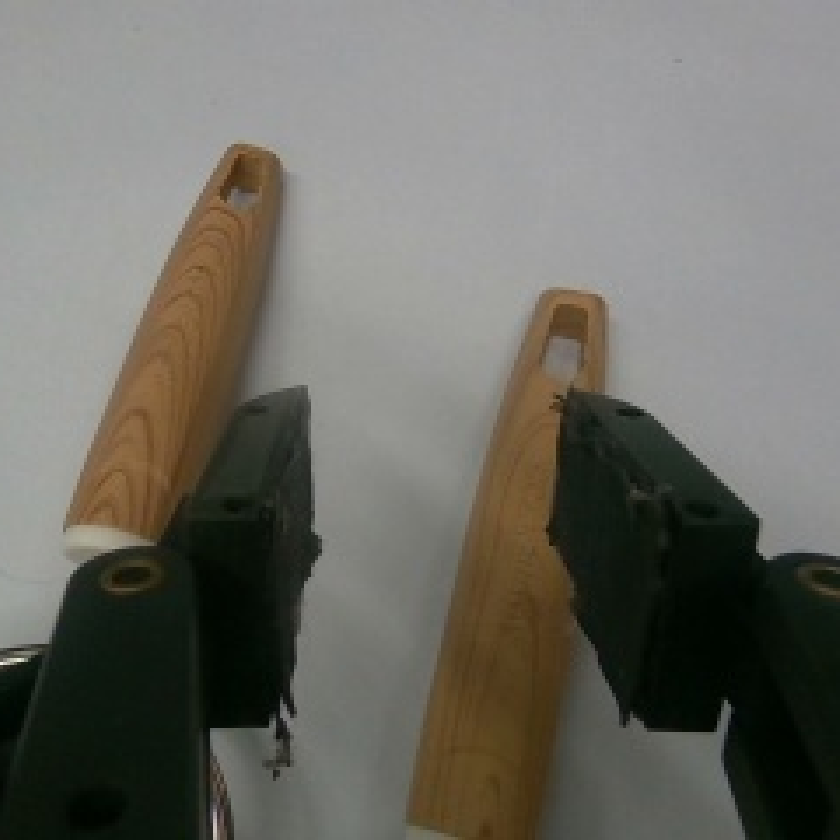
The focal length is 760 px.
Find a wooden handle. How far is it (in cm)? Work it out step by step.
Location: (166, 411)
Edge pixels: (138, 327), (238, 367)
Span in pixels = √((238 − 138)² + (367 − 327)²) = 108 px
True span ≈ 2.4 cm
Depth = focal length × true span / span in pixels = 760 × 2.4 / 108 = 16.9 cm
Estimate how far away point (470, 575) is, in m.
0.143
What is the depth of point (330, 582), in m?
0.161
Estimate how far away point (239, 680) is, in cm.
7.7
